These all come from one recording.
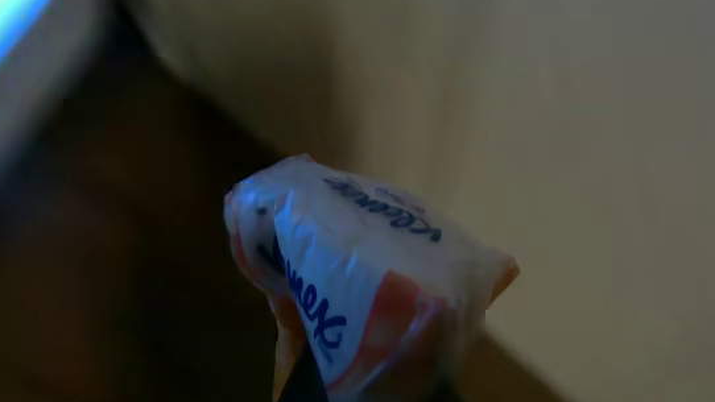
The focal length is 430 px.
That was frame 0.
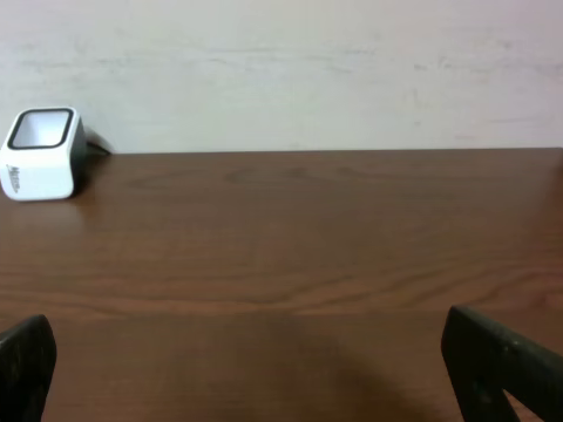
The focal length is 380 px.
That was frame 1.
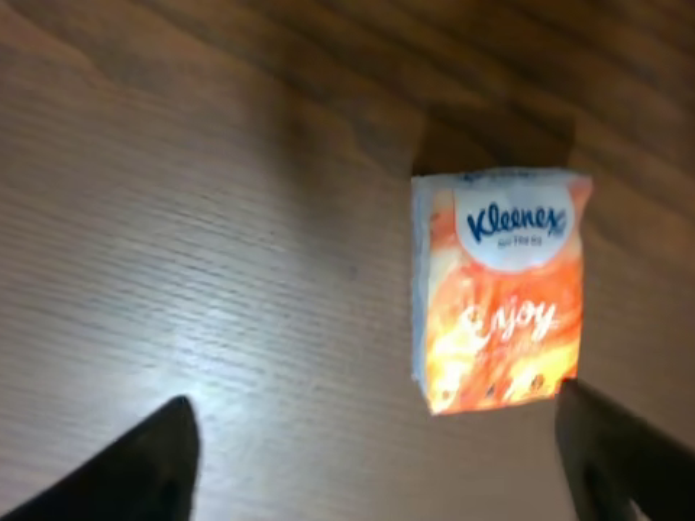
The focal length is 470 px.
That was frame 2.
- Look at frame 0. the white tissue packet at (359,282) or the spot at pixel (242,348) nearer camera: white tissue packet at (359,282)
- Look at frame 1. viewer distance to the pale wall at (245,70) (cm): 55
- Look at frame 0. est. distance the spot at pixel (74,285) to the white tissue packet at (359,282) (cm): 15
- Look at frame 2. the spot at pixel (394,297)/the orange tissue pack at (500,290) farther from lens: spot at pixel (394,297)
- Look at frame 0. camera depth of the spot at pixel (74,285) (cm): 17
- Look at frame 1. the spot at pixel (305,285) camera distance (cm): 35
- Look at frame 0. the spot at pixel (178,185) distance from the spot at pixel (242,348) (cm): 9
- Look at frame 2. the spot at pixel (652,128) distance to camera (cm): 16
